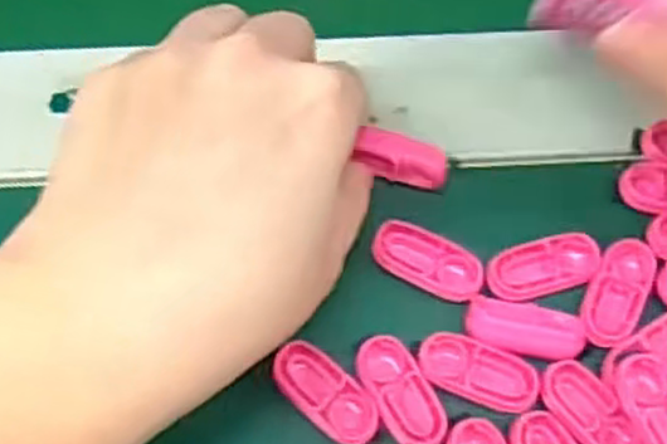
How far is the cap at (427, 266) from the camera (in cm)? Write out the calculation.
Edges: (374, 234), (481, 288)
True size ≈ 3.6 cm
Apparent size = √((481 - 374)² + (288 - 234)²) = 120 px
Focal length ≈ 930 px
Distance from the camera = focal length · true size / apparent size = 930 · 3.6 / 120 = 27.9 cm
